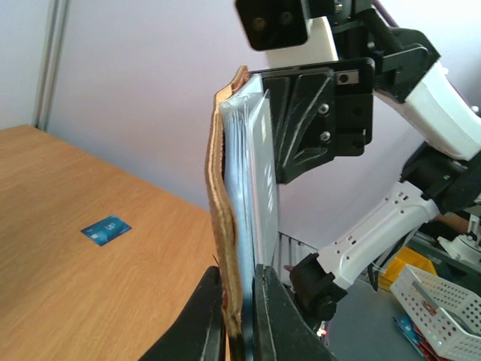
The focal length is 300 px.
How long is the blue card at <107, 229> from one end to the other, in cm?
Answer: about 8.1 cm
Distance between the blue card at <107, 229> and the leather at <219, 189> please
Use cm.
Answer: about 56.2 cm
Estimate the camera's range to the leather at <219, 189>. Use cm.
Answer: about 8.0 cm
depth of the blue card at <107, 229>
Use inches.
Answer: about 22.6 in
